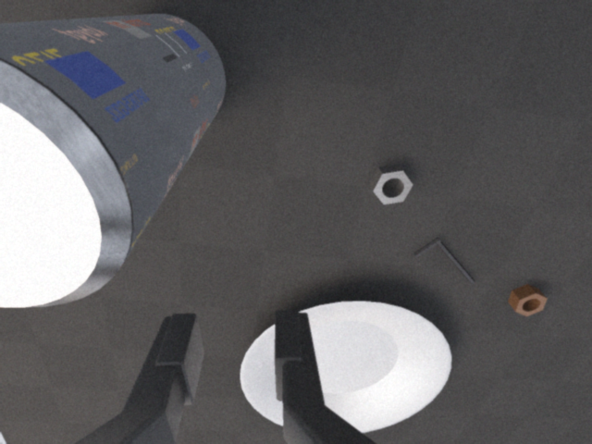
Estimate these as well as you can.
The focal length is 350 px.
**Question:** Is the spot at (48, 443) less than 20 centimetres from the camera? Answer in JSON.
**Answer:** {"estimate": false}

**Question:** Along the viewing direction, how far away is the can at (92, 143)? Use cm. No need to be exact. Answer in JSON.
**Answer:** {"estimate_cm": 6}

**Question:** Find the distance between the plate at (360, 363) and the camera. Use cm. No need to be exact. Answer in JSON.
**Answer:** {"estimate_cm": 29}

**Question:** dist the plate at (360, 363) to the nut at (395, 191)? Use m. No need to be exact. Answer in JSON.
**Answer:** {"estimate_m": 0.16}

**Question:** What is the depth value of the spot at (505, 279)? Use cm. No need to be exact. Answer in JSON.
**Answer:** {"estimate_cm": 25}

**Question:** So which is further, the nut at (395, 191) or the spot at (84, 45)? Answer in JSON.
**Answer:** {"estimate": "nut at (395, 191)"}

